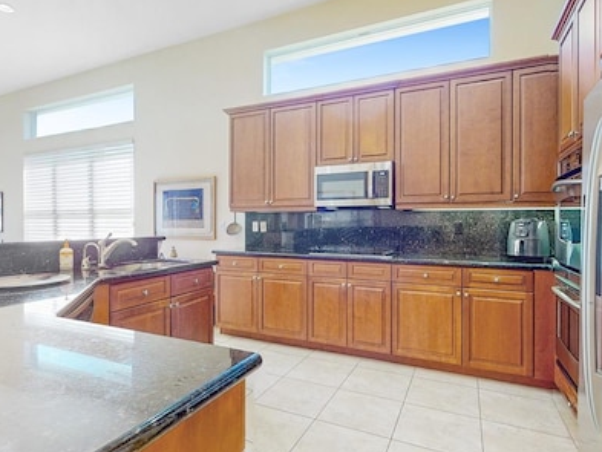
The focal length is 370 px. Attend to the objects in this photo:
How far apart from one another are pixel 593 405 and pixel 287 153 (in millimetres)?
2899

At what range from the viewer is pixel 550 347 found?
2.56m

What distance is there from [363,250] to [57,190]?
477 cm

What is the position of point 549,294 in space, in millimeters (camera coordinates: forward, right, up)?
(2549, 1652, -459)

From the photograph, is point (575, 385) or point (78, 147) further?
point (78, 147)

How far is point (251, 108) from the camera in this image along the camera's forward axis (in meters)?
3.80

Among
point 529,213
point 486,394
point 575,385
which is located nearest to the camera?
point 575,385

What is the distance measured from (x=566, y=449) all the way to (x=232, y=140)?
3.55m

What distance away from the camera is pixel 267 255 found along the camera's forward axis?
349cm

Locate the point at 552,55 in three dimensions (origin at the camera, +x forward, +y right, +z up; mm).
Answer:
(2725, 1800, 1227)

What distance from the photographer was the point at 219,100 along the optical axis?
4.33 meters

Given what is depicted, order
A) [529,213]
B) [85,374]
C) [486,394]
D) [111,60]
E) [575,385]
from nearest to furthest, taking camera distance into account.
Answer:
[85,374]
[575,385]
[486,394]
[529,213]
[111,60]

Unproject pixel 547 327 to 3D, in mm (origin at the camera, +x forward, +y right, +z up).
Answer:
(2555, 1644, -675)

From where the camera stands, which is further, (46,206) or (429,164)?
(46,206)

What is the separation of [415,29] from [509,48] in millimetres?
852

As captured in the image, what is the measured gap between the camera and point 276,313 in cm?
344

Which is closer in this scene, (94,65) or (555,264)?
(555,264)

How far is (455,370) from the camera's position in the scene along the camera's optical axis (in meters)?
2.85

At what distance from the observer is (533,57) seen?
9.14ft

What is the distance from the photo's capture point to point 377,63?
368cm

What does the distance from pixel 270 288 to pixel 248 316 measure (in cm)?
37

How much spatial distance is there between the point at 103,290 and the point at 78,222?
12.9ft

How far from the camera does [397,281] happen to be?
2.99m
